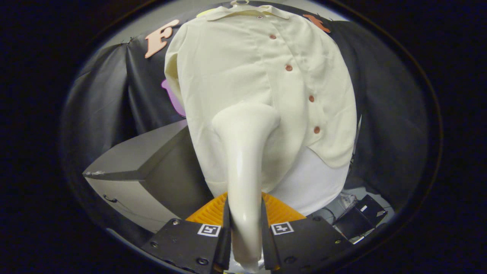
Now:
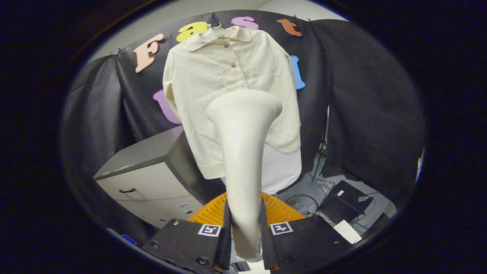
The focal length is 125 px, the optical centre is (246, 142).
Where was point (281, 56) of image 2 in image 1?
[329, 41]
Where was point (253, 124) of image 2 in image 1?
moved
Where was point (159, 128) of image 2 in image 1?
[166, 121]
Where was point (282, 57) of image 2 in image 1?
[330, 42]
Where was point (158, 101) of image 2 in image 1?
[166, 89]
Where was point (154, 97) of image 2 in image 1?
[163, 85]
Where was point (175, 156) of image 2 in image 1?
[164, 172]
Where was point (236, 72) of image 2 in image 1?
[277, 44]
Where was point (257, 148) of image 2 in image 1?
moved
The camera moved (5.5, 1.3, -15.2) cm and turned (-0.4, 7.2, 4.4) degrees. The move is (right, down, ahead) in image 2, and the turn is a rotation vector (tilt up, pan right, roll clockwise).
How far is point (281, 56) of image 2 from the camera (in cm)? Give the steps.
Match in image 1: (329, 41)
Lens distortion: too large to triangulate
Estimated depth ≈ 31.8 cm
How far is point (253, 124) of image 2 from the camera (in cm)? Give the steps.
Match in image 1: it moved, so can't triangulate
Estimated depth ≈ 11.4 cm
